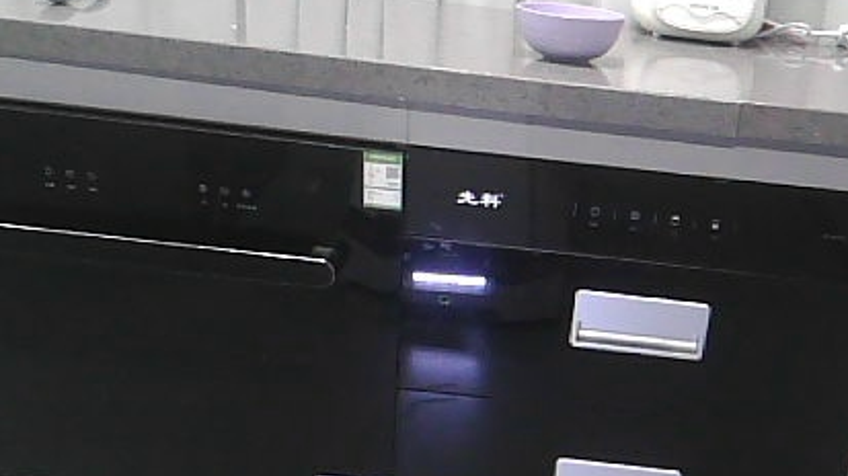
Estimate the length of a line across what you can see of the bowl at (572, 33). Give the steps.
Actual size ≈ 12.0 cm
Opposite edges: (518, 28), (618, 38)
Apparent size = √((618 − 518)² + (38 − 28)²) = 100 px
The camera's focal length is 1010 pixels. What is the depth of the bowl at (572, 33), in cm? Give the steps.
Distance from the camera = focal length × actual size / apparent size = 1010 × 12.0 / 100 = 121.2 cm
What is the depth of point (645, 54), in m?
1.366
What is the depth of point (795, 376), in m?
1.246
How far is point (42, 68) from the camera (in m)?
1.126
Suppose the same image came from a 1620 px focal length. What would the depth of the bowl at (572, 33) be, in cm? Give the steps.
Distance from the camera = focal length × actual size / apparent size = 1620 × 12.0 / 100 = 194.4 cm
